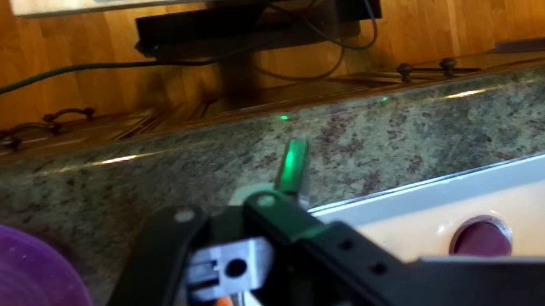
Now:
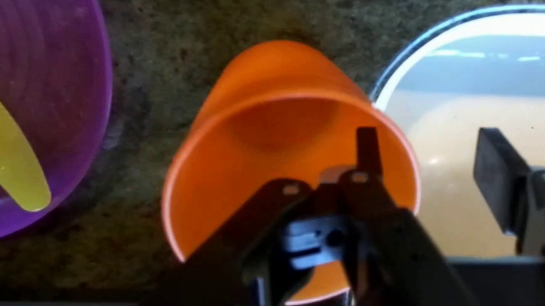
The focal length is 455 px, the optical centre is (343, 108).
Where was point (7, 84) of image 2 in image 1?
out of view
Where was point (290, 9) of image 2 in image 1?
hidden
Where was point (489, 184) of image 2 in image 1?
on the gripper
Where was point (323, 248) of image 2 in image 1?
on the gripper
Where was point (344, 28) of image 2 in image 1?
hidden
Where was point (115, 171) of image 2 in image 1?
out of view
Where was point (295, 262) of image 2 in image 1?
on the gripper
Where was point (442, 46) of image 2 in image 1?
hidden
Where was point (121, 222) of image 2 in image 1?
out of view
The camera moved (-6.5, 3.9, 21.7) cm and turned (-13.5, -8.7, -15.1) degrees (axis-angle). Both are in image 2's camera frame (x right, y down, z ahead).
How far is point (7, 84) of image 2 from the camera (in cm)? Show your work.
Match in image 1: out of view, so can't triangulate
Depth by eye ≈ 20.2 cm
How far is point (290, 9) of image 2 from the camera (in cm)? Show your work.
Match in image 1: hidden, so can't triangulate
Depth by eye ≈ 20.1 cm
